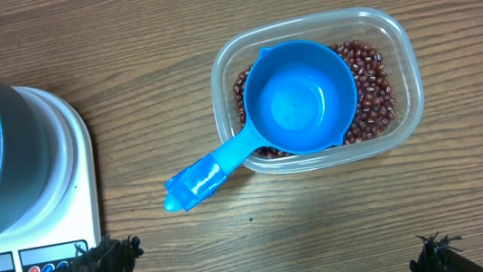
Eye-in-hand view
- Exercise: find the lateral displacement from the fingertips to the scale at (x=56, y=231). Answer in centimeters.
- Best guess: 21.2 cm to the left.
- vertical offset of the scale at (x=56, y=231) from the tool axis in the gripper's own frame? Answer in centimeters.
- It's 11.4 cm down.
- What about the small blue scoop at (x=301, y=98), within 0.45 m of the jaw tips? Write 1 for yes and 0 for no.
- 1
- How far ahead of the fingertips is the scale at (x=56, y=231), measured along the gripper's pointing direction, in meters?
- Looks like 0.146 m.
